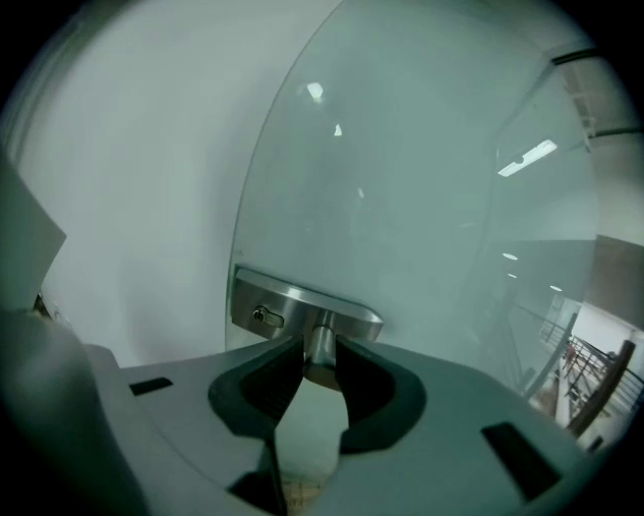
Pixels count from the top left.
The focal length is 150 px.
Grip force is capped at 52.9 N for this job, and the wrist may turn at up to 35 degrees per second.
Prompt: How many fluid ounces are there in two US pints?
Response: 32 fluid ounces

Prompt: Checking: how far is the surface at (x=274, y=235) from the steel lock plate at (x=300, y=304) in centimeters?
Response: ~8.0 cm

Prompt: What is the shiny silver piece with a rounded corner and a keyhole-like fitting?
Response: It is a metal lock fitting mounted on the glass.

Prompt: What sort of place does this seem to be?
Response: It looks like the inside of a building, with white walls, a glass panel and ceiling lights.

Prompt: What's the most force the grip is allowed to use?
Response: 52.9 N

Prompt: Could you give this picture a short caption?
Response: Gripper holding a metal door handle

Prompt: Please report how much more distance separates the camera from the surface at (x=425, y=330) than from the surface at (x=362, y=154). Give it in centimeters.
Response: ~3.7 cm

